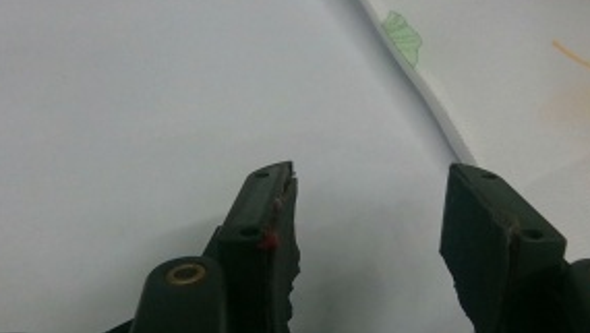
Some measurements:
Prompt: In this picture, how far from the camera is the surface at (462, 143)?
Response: About 6.2 inches from the camera.

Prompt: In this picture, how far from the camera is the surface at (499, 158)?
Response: About 6.1 inches from the camera.

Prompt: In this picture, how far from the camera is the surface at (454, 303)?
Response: About 5.0 inches from the camera.

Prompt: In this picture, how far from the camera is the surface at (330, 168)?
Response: About 5.9 inches from the camera.

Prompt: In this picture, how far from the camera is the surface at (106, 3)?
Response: About 7.3 inches from the camera.

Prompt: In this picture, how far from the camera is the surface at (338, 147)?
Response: About 6.1 inches from the camera.

